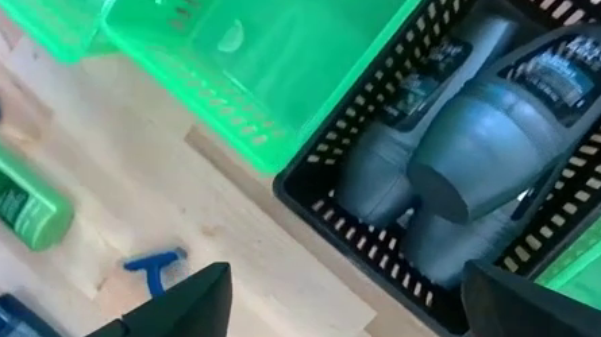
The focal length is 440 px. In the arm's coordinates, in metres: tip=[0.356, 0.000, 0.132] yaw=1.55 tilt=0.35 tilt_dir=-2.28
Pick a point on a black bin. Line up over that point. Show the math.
Black bin: pixel (345, 213)
Spot straight below the gripper: (397, 220)
Gap right in the image ≈ -0.025 m
Gap up in the image ≈ 0.001 m
Image right, in the arm's axes = (cos(yaw), sin(yaw)) = (cos(1.55), sin(1.55)) = (0.021, 1.000)
Image up, in the arm's axes = (-sin(yaw), cos(yaw)) = (-1.000, 0.021)
Move = gap right × image right + gap up × image up = -0.025 × (0.021, 1.000) + 0.001 × (-1.000, 0.021) = (-0.002, -0.025) m
New position = tip + move = (0.356, 0.000) + (-0.002, -0.025) = (0.354, -0.025) m
Length of the move = √((-0.002)² + (-0.025)²) = 0.025 m
Lined up to begin with (within 0.02 m)? 0.025 ≥ 0.02, so no
